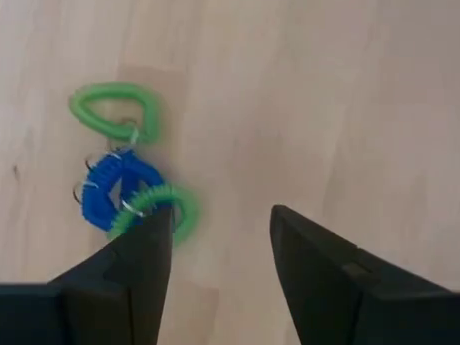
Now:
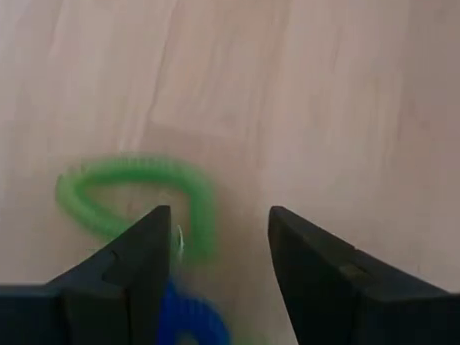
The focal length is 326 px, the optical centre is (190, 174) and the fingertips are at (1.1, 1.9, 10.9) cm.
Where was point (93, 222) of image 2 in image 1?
[90, 123]
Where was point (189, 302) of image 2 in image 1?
[142, 167]
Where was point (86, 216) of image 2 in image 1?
[88, 121]
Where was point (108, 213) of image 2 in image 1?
[100, 118]
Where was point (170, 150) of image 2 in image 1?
[134, 79]
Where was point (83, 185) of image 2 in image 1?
[84, 101]
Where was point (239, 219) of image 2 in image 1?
[173, 122]
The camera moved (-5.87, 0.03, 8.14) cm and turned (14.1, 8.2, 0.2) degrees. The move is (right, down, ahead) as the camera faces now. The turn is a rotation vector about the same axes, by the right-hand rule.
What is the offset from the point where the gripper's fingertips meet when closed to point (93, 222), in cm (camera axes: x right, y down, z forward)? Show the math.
In image 1: (90, 123)
Lens distortion: small
Without the rotation = (90, 123) rotated by (-14.1, -8.2, -0.2) degrees = (37, 204)
Parallax in x = 37 - 93 = -56 px
Pixels from centre = 37 - 190 = -153 px
Depth = (focal length * move right - pixels from centre * move ahead) / parallax = (326 * (-5.87) - (-153) * 8.14) / (-56) = (-1913.62 - (-1245.42)) / (-56) = -668.2 / (-56) = 11.9 cm
Right of the camera = (x - centre x) * depth / focal length = (93 - 190) * 11.9 / 326 = -3.5 cm
Down from the camera = (y - centre y) * depth / focal length = (222 - 174) * 11.9 / 326 = 1.8 cm
From the fingertips = (right, down, depth) - fingertips = (-3.5, 1.8, 11.9) - (1.1, 1.9, 10.9) = (-4.6, -0.1, 1.0) cm
Between the fingers? maybe
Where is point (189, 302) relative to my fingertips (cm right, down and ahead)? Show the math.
In image 1: (142, 167)
Lens distortion: small
Without the rotation = (142, 167) rotated by (-14.1, -8.2, -0.2) degrees = (91, 250)
Parallax in x = 91 - 189 = -98 px
Pixels from centre = 91 - 190 = -99 px
Depth = (focal length * move right - pixels from centre * move ahead) / parallax = (326 * (-5.87) - (-99) * 8.14) / (-98) = (-1913.62 - (-805.86)) / (-98) = -1107.76 / (-98) = 11.3 cm
Right of the camera = (x - centre x) * depth / focal length = (189 - 190) * 11.3 / 326 = 0.0 cm
Down from the camera = (y - centre y) * depth / focal length = (302 - 174) * 11.3 / 326 = 4.4 cm
From the fingertips = (right, down, depth) - fingertips = (0.0, 4.4, 11.3) - (1.1, 1.9, 10.9) = (-1.1, 2.5, 0.4) cm
Between the fingers? no
